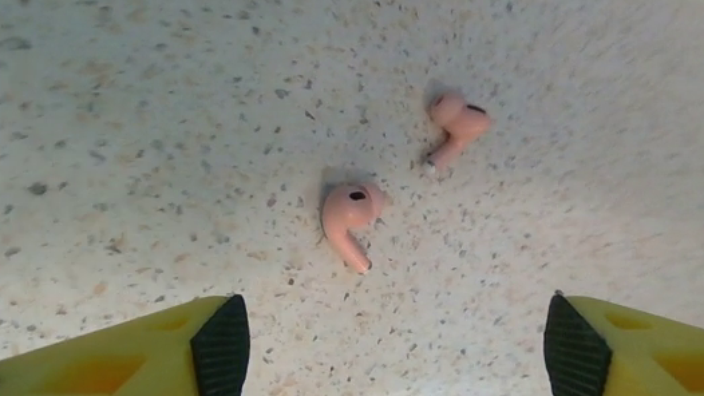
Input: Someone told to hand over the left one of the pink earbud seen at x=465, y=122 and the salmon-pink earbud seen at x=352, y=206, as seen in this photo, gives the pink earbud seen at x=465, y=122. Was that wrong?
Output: yes
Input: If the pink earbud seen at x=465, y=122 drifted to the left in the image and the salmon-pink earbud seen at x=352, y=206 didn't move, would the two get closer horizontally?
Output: yes
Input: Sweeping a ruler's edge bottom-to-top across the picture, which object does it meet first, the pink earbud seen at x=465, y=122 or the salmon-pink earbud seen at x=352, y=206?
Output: the salmon-pink earbud
